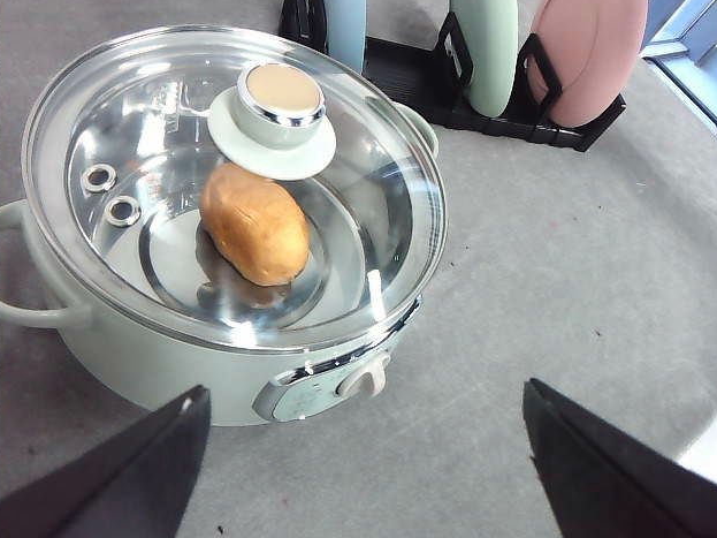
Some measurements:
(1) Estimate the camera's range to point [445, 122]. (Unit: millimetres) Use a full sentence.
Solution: From the viewpoint of this photo, point [445, 122] is 623 millimetres away.
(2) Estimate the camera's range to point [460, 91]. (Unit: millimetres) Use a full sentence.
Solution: From the viewpoint of this photo, point [460, 91] is 605 millimetres away.
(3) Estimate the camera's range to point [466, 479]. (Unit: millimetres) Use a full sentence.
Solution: From the viewpoint of this photo, point [466, 479] is 400 millimetres away.
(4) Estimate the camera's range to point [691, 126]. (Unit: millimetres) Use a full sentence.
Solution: From the viewpoint of this photo, point [691, 126] is 834 millimetres away.
